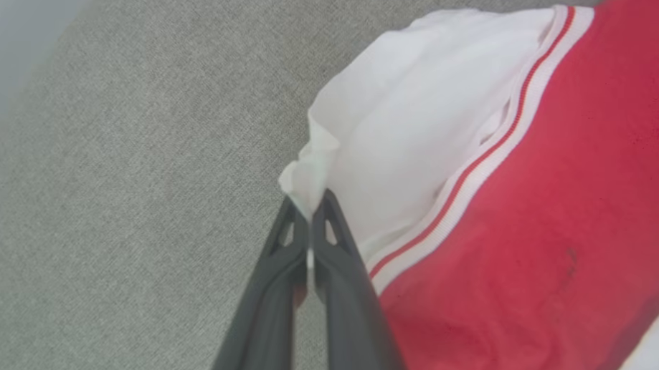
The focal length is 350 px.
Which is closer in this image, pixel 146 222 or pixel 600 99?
pixel 600 99

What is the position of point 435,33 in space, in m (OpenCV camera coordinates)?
(0.051, -0.073, 0.164)

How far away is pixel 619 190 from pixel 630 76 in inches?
2.23

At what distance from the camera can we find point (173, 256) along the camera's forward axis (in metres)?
0.20

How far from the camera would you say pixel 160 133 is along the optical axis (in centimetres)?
19.9

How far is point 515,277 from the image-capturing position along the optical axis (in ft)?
0.56

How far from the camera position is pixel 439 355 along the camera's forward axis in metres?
0.17

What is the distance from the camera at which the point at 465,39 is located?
0.16 m

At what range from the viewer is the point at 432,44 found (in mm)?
163

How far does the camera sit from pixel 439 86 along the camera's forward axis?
0.16 metres

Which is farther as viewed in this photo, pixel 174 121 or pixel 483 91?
pixel 174 121

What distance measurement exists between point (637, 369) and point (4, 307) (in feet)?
1.17

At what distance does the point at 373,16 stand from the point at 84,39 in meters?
0.18

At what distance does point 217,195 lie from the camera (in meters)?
0.19

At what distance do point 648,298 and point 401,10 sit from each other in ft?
0.62

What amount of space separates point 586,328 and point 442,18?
167 mm

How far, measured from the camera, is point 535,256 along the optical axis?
0.556ft

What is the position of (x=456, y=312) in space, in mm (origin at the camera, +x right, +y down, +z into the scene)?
(62, 62, 171)

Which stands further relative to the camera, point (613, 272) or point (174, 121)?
point (174, 121)

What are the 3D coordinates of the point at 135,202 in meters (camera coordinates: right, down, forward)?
(-0.111, 0.010, 0.200)

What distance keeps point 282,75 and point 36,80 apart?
17.2cm
